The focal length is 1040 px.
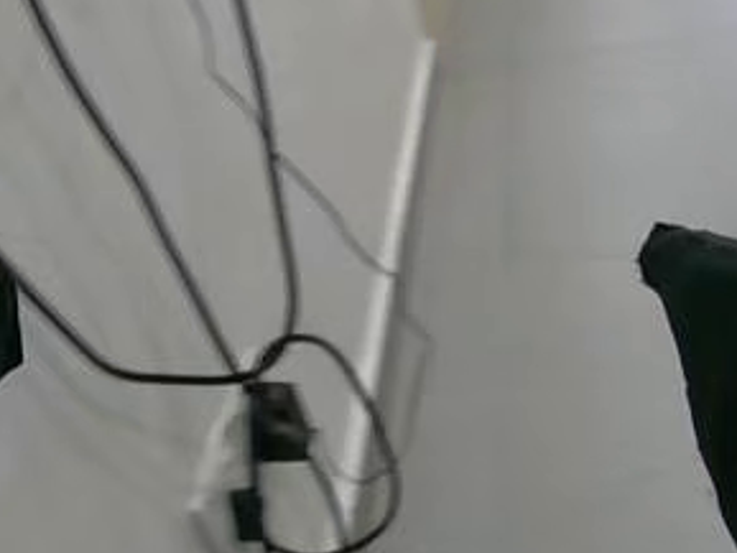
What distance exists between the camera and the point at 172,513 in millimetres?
692

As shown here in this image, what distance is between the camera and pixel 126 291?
629 millimetres

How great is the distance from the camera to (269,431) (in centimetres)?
82.1

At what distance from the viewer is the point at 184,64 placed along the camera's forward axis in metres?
0.732

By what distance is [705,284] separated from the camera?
102 mm

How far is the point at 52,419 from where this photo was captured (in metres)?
0.546

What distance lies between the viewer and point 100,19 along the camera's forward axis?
61.2 cm

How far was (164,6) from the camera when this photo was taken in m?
0.704

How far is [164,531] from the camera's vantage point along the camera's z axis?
0.684 metres
